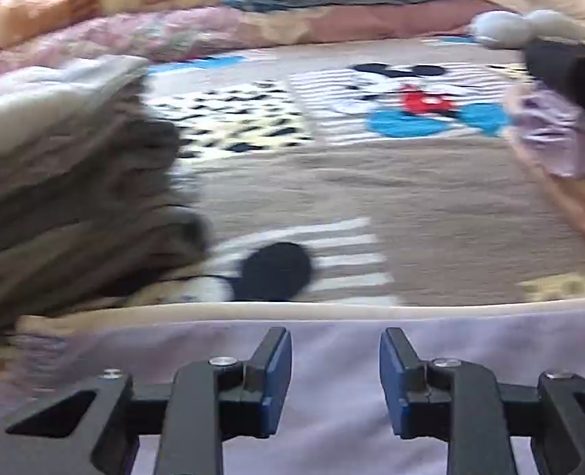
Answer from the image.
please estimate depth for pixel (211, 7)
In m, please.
1.044 metres
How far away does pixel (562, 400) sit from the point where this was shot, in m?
0.080 metres
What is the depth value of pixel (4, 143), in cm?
27.2 centimetres
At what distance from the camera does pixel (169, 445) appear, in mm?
73 millimetres
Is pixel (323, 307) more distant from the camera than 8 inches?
yes
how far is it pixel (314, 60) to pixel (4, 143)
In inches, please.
26.8 inches
